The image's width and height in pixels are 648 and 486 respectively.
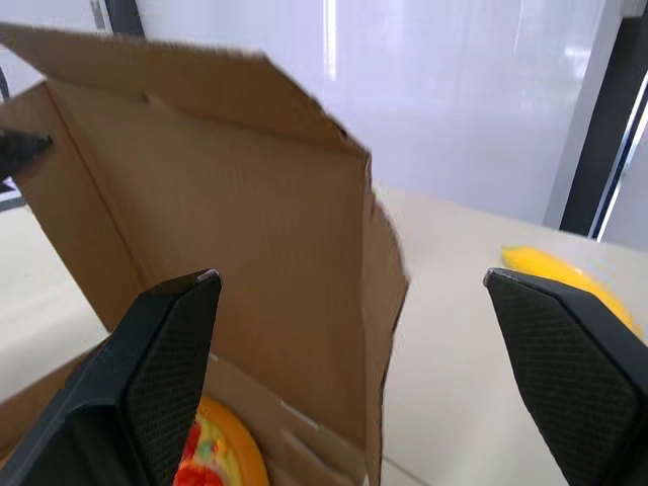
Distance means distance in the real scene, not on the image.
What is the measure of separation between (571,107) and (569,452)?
2.098ft

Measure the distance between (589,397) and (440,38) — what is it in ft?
2.252

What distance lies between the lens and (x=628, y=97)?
20.77 inches

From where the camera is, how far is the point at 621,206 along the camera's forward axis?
23.86 inches

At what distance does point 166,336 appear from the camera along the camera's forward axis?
0.068 meters

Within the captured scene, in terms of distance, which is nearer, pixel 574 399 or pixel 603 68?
pixel 574 399

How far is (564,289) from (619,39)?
2.003ft

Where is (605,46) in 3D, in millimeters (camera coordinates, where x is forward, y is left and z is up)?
(521, -373, 267)

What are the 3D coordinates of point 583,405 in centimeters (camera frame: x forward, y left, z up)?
(6.7, -4.4, -2.7)

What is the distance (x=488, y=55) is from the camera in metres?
0.603

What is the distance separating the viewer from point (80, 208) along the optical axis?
22.9cm

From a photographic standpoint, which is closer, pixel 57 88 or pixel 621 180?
pixel 57 88

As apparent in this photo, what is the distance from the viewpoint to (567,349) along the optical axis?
0.071 m

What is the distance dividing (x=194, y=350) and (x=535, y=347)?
0.231ft

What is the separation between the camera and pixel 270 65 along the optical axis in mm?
77

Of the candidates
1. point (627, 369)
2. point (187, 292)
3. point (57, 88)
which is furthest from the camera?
point (57, 88)

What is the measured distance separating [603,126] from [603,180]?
81mm

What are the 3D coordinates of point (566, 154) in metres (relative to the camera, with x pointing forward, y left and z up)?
(0.600, -0.368, 0.141)

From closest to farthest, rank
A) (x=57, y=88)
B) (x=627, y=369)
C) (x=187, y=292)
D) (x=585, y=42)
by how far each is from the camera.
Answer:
(x=627, y=369) → (x=187, y=292) → (x=57, y=88) → (x=585, y=42)

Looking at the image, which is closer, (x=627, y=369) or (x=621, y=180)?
(x=627, y=369)

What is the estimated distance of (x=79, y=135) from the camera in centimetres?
20.6

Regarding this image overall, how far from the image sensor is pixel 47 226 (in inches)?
8.87
